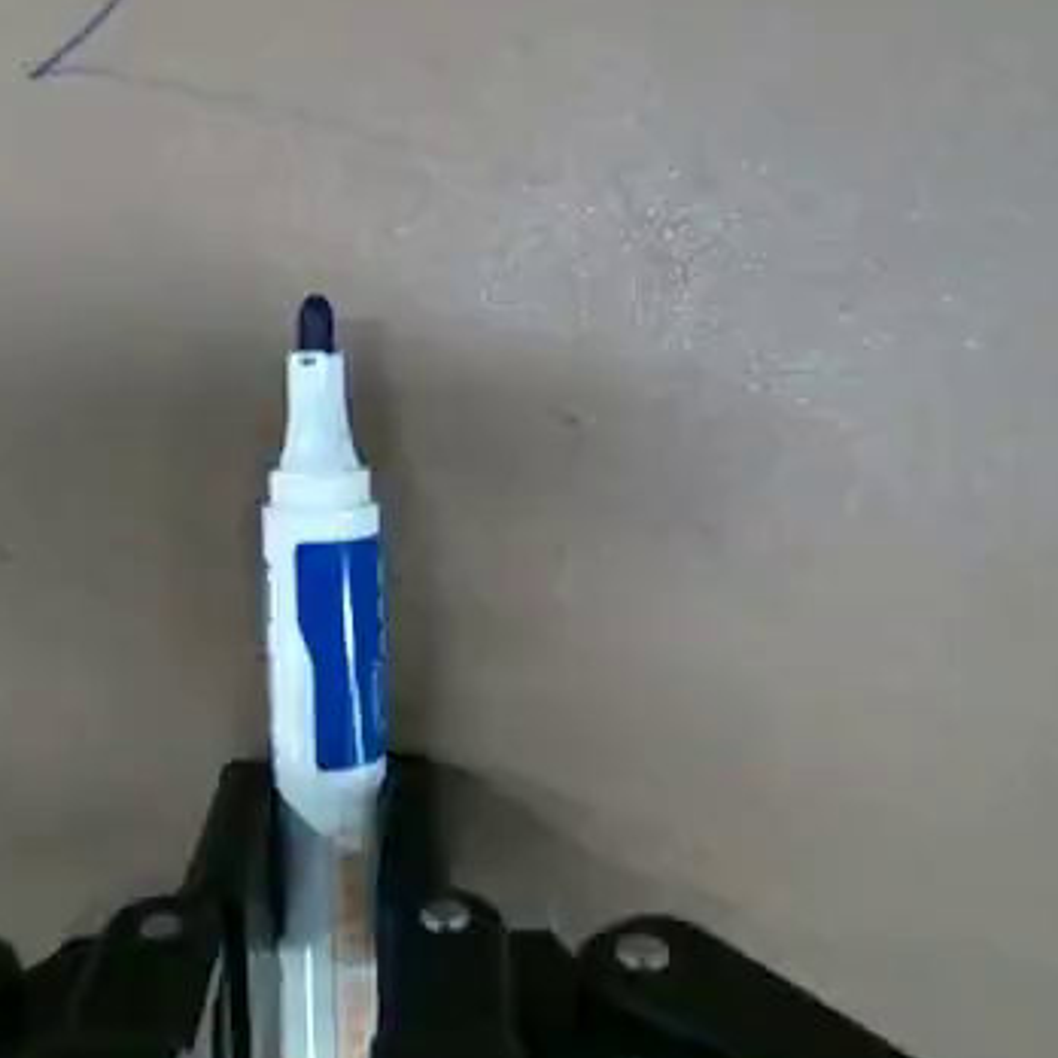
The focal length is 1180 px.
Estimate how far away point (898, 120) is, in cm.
15.1
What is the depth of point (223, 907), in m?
0.117
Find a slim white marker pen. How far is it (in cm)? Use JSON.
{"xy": [323, 518], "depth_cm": 13.8}
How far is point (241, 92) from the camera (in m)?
0.155
